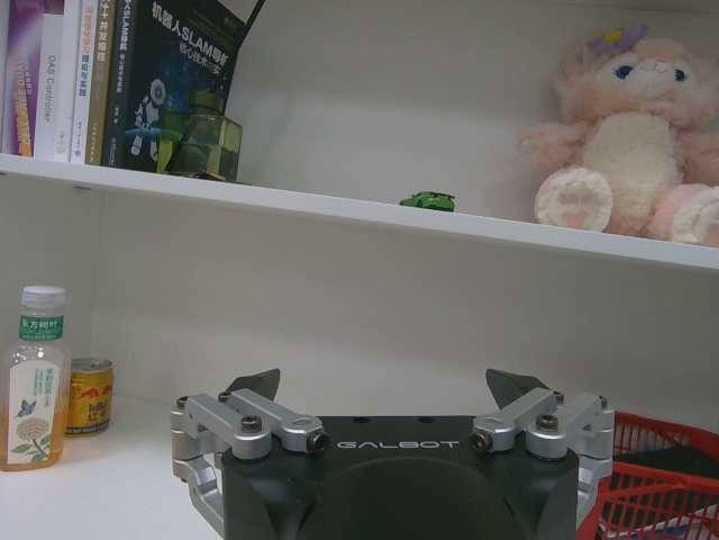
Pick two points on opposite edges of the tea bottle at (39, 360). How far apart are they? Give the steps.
Actual span ≈ 20.5 cm
Edge pixels: (27, 469), (48, 285)
Span in pixels = sqrt((48 - 27)^2 + (469 - 285)^2) = 185 px
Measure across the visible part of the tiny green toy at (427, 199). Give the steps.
Actual span ≈ 5.1 cm
Edge pixels: (408, 197), (455, 203)
Span in pixels = sqrt((455 - 408)^2 + (203 - 197)^2) = 47 px
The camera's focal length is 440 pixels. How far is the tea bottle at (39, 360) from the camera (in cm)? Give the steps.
Distance = focal length * actual span / span in pixels = 440 * 20.5 / 185 = 48.8 cm
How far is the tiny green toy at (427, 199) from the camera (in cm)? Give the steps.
Distance = focal length * actual span / span in pixels = 440 * 5.1 / 47 = 47.7 cm
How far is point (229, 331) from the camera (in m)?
0.69
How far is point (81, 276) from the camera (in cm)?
67.8
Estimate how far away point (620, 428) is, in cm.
61.5
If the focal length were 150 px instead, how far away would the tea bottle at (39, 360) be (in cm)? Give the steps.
Distance = focal length * actual span / span in pixels = 150 * 20.5 / 185 = 16.6 cm
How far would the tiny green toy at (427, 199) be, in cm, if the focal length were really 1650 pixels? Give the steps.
Distance = focal length * actual span / span in pixels = 1650 * 5.1 / 47 = 179.0 cm
